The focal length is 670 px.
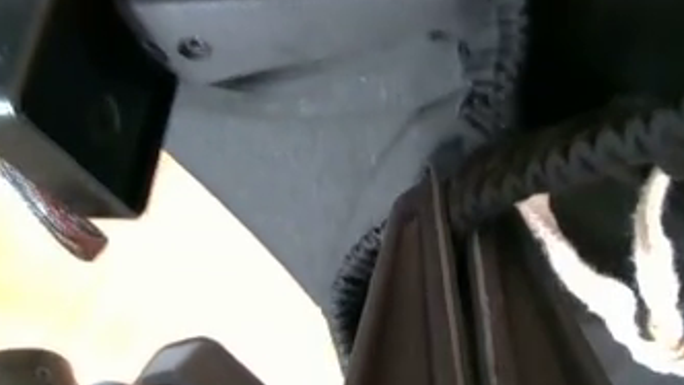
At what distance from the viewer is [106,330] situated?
174.3 centimetres

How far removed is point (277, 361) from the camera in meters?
1.487

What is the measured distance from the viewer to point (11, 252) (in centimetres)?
202.6

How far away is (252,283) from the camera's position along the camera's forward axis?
1.597 metres

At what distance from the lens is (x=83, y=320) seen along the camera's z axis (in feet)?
5.876

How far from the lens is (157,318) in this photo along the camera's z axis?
1.685 metres

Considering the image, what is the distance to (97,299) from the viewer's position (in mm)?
1797
